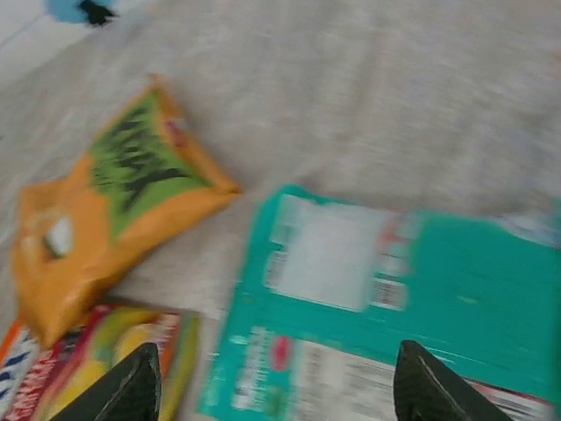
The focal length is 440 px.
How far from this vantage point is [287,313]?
22.5 cm

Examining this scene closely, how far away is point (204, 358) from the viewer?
0.263m

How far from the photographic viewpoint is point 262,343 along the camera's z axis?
9.01 inches

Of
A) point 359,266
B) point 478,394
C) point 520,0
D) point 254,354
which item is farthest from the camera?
point 520,0

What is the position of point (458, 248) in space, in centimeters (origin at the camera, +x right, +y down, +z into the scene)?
(7.5, 1.6, 18.8)

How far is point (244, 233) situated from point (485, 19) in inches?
7.65

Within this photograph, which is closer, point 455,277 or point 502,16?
point 455,277

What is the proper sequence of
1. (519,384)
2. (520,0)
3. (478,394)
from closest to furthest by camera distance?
(478,394)
(519,384)
(520,0)

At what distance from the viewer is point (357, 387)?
19.3 cm

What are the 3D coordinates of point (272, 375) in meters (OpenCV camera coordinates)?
(-0.004, 0.082, 0.220)

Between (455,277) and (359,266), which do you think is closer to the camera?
(455,277)

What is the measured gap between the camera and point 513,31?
24.9 centimetres

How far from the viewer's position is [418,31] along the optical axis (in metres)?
0.281

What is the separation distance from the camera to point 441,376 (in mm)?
76

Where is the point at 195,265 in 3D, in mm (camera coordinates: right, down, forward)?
(-57, 37, 294)

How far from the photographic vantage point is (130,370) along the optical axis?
0.078m

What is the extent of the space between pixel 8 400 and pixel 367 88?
1.005ft

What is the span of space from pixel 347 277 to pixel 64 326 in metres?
0.191

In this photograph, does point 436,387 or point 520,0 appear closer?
point 436,387

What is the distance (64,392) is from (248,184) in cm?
17.2

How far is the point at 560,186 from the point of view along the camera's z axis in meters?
0.207

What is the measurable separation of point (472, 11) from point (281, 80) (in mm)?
131

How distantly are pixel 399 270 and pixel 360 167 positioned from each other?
0.276 feet
